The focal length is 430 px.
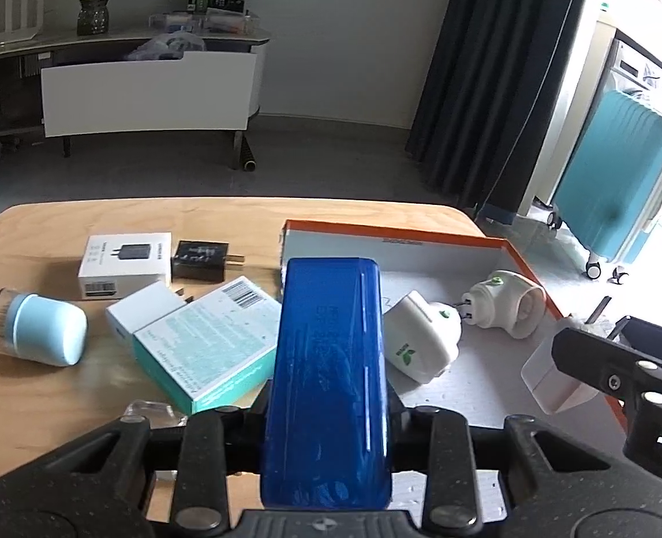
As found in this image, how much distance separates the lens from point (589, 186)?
1.247m

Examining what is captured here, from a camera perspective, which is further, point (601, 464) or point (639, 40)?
point (639, 40)

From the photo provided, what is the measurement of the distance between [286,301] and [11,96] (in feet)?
5.153

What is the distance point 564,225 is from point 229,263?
1.533 m

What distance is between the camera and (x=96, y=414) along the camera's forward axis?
0.720 ft

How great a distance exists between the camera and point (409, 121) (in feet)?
5.430

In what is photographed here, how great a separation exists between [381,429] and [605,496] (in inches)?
2.07

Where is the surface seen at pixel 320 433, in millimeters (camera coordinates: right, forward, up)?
(-2, 92, -37)

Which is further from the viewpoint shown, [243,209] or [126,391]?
[243,209]

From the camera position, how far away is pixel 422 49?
1448mm

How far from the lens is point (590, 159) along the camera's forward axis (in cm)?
125.2

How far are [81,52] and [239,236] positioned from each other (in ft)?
3.161

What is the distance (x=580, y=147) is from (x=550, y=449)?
1567 millimetres

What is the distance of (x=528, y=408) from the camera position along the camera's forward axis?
0.935 feet

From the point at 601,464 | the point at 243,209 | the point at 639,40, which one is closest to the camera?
the point at 601,464

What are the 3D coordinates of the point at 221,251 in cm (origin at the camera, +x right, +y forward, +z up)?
(-8.7, 33.6, 1.4)

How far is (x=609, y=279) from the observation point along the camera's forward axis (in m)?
1.253

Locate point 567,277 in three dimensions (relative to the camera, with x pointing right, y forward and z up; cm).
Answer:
(73.0, 119.0, -2.0)

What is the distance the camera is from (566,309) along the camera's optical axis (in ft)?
3.443

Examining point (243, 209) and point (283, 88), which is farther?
point (283, 88)

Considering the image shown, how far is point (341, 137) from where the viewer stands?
162.4cm

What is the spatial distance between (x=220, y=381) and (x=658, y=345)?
0.219 metres

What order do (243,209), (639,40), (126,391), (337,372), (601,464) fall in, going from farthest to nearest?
(639,40)
(243,209)
(126,391)
(337,372)
(601,464)
